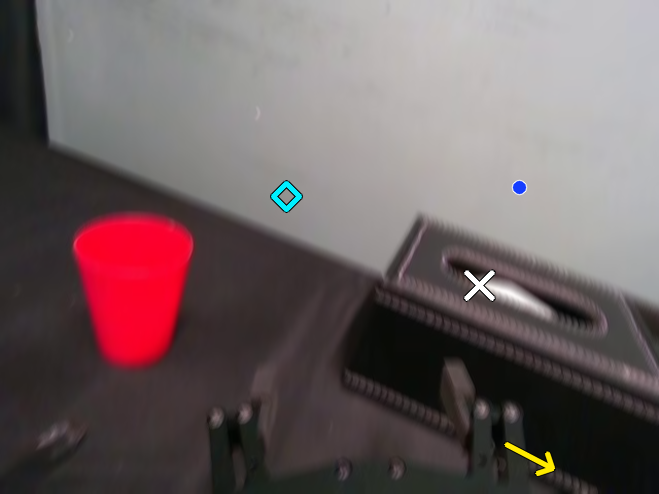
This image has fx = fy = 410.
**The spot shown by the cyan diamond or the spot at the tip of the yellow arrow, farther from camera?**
spot shown by the cyan diamond

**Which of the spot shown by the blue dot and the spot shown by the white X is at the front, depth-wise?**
spot shown by the white X

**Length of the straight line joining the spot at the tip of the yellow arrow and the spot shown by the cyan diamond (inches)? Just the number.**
23.7

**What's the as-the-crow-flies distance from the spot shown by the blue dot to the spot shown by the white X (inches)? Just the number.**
15.4

